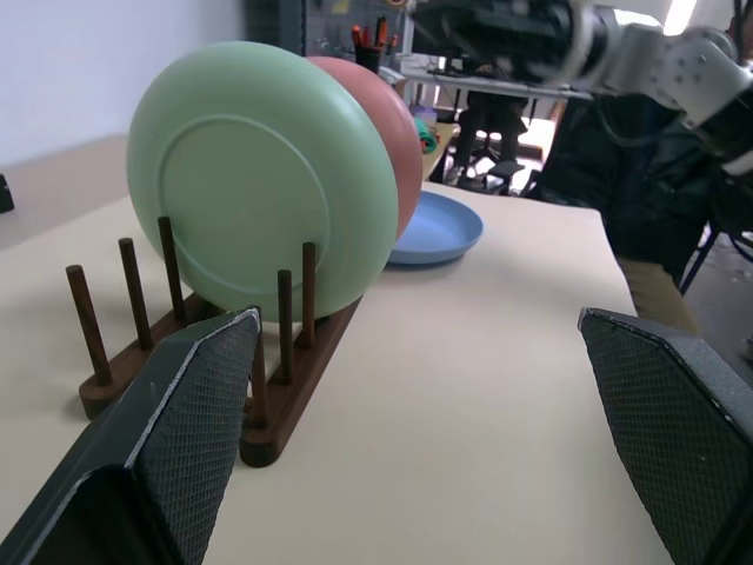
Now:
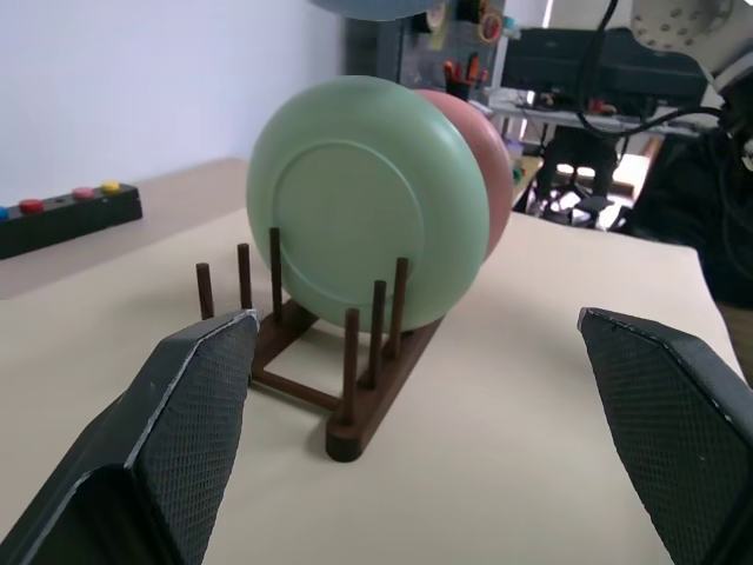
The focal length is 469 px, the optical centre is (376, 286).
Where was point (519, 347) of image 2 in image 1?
[438, 323]
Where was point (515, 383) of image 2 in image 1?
[436, 360]
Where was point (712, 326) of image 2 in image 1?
[615, 285]
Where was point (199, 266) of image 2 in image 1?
[70, 269]
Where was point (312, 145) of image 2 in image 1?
[197, 122]
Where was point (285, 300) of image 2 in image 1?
[186, 295]
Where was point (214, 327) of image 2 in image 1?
on the gripper
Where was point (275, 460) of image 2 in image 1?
hidden
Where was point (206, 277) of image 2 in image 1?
[81, 281]
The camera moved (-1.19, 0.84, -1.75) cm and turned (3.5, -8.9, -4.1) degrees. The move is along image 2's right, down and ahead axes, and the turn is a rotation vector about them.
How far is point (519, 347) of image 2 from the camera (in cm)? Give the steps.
Same point in image 1: (438, 323)
Lens distortion: small
Corrected for the turn = (438, 323) rotated by (-3.5, 8.9, 4.1) degrees = (511, 361)
Disparity in y = 361 - 347 = 14 px
Pixels from centre = 361 - 286 = 75 px
Depth = (focal length * move down - pixels from centre * move ahead) / disparity = (469 * 0.84 - 75 * (-1.75)) / 14 = (393.96 - (-131.25)) / 14 = 525.21 / 14 = 37.5 cm
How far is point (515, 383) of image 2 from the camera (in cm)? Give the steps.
Same point in image 1: (436, 360)
Lens distortion: small
Corrected for the turn = (436, 360) rotated by (-3.5, 8.9, 4.1) degrees = (507, 400)
Disparity in y = 400 - 383 = 17 px
Pixels from centre = 400 - 286 = 114 px
Depth = (focal length * move down - pixels from centre * move ahead) / disparity = (469 * 0.84 - 114 * (-1.75)) / 17 = (393.96 - (-199.5)) / 17 = 593.46 / 17 = 34.9 cm
